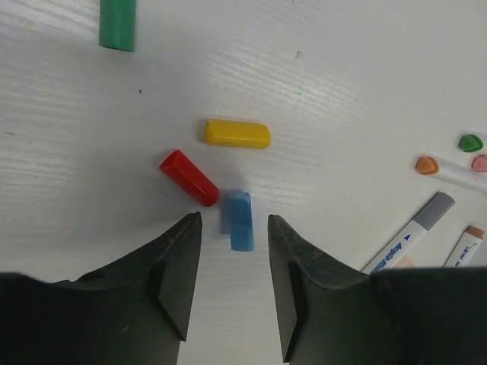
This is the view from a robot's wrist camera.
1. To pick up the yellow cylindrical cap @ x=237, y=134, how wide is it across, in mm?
12 mm
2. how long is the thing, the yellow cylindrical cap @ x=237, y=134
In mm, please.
32 mm
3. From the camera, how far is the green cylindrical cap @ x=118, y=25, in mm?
109 mm
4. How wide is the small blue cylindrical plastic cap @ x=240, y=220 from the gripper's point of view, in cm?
1.2 cm
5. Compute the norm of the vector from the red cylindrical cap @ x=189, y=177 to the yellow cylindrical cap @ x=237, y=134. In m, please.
0.030 m
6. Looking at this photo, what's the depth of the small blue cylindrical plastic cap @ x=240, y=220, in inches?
6.3 in
